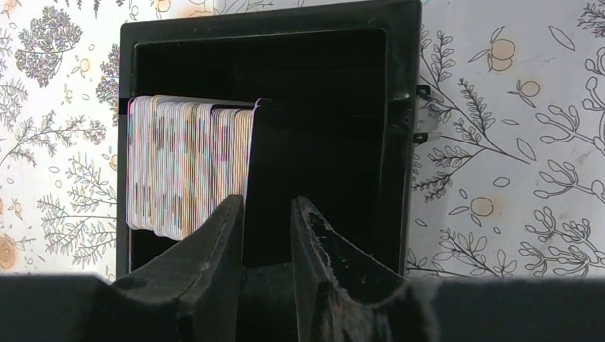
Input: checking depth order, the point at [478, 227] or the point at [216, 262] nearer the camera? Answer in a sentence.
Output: The point at [216, 262] is closer to the camera.
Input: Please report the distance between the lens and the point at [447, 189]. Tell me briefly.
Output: Looks like 20.2 cm.
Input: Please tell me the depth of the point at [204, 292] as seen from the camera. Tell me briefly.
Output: Looks like 6.5 cm.
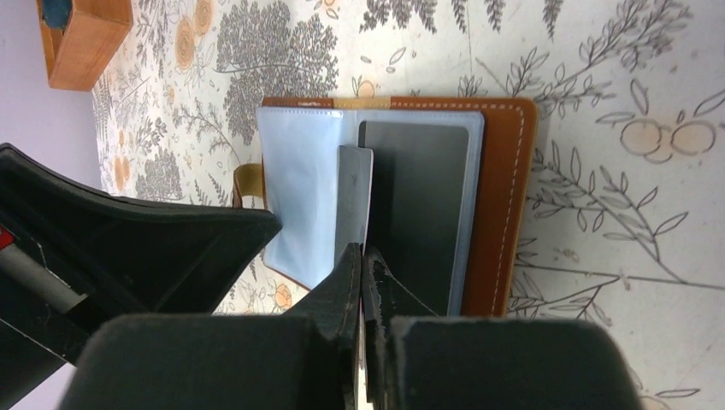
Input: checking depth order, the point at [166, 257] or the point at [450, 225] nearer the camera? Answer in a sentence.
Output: The point at [450, 225] is closer to the camera.
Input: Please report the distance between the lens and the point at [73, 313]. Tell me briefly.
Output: Looks like 13.7 cm.
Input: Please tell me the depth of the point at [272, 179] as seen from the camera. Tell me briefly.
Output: Looks like 21.5 cm.
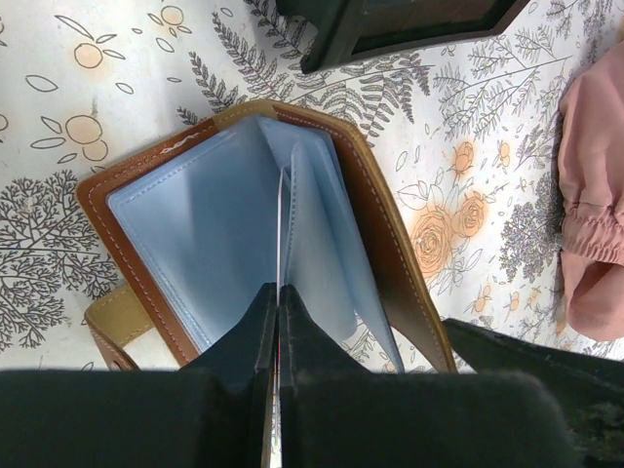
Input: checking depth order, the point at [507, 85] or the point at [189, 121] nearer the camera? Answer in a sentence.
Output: The point at [189, 121] is closer to the camera.
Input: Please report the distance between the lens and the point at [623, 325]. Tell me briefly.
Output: Looks like 35.9 cm.
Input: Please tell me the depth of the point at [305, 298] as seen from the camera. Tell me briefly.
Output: Looks like 14.1 cm.
